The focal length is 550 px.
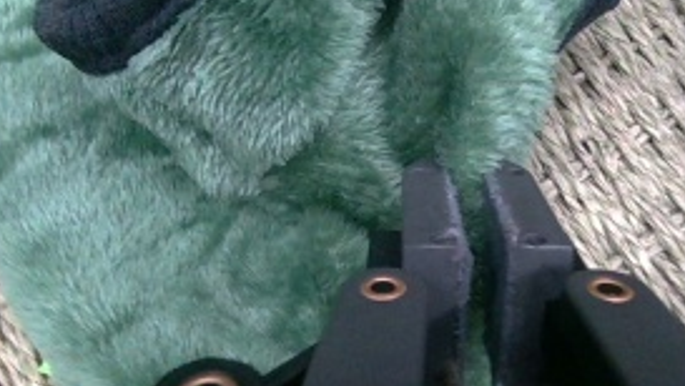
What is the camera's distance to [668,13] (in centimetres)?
14.0

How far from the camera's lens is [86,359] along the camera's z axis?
12.4 centimetres

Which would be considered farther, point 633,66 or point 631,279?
point 633,66

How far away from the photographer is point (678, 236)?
0.437 ft

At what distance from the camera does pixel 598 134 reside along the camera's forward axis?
13.8 centimetres

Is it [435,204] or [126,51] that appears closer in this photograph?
[435,204]

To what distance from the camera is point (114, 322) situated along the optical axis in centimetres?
12.4

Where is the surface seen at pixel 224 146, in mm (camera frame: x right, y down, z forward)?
(-26, -11, 126)

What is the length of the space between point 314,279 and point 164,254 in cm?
3.5

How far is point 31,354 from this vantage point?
0.150 meters

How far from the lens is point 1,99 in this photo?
13.5 cm

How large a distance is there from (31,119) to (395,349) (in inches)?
4.43

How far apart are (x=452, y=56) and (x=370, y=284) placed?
5.9 cm

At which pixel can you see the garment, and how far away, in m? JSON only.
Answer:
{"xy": [259, 104], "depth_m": 0.129}

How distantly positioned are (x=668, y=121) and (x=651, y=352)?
0.104 metres

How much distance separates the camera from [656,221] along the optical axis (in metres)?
0.134

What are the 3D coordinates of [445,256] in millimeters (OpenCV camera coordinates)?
(15, 9, 79)

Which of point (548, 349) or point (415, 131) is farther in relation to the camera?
point (415, 131)
